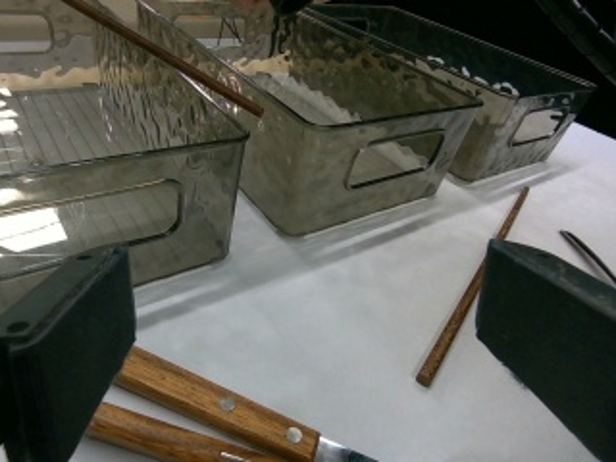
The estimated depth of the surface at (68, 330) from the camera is 6.4 cm.
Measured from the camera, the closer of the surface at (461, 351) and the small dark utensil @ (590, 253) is the surface at (461, 351).
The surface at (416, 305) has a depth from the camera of 23.8 cm.
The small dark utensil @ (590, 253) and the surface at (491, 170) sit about 10.2 cm from each other.
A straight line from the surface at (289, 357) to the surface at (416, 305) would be 8.4 cm long.
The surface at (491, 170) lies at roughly 37.4 cm from the camera.
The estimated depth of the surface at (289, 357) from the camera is 19.3 cm.
